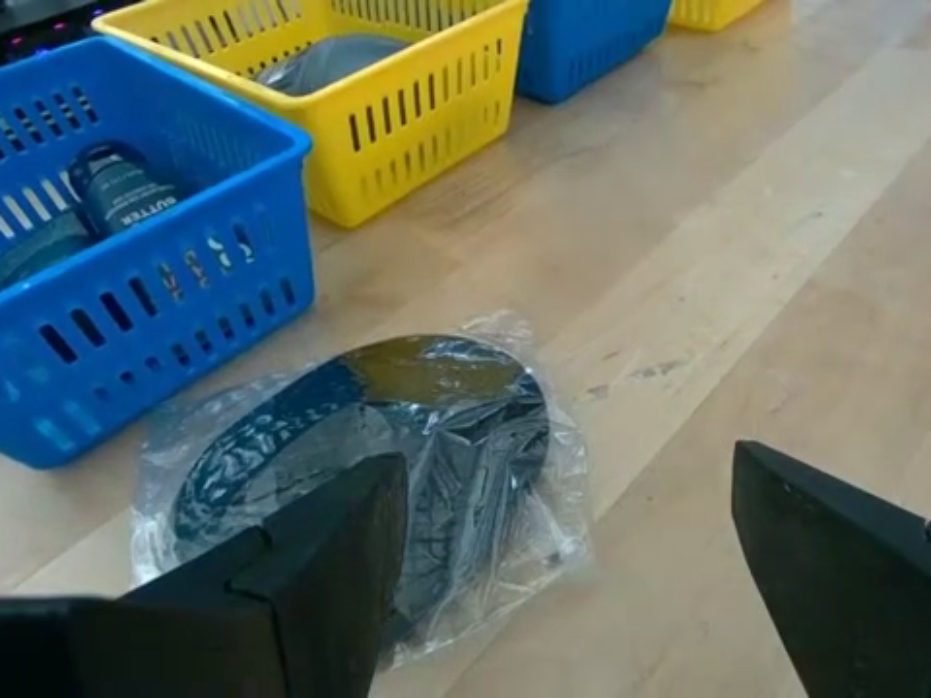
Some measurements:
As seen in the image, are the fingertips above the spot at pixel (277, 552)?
yes

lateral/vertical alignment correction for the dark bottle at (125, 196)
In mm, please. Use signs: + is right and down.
(-146, -34)

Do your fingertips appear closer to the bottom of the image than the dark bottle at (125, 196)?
yes

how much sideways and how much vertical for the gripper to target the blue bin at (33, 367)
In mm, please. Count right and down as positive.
(-122, -3)

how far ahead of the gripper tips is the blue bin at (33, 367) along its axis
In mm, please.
39

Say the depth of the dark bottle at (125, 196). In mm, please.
220

